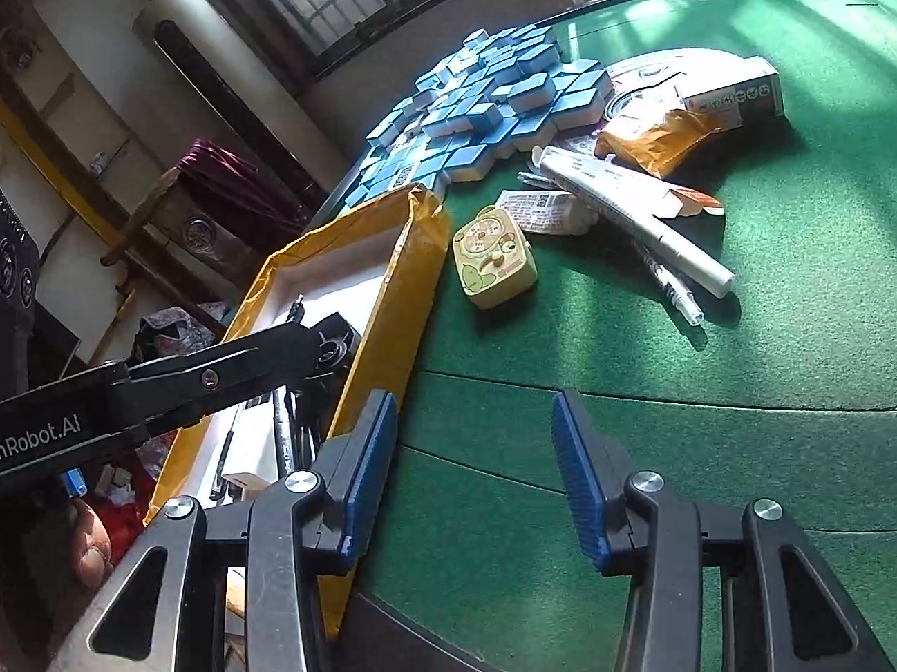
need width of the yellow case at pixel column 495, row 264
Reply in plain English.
The yellow case at pixel column 495, row 264 measures 0.047 m across.

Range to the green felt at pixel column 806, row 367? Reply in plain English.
The distance from the camera to the green felt at pixel column 806, row 367 is 0.135 m.

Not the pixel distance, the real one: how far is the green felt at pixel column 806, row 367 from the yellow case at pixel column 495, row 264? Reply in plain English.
A straight line from the green felt at pixel column 806, row 367 to the yellow case at pixel column 495, row 264 would be 0.183 m long.

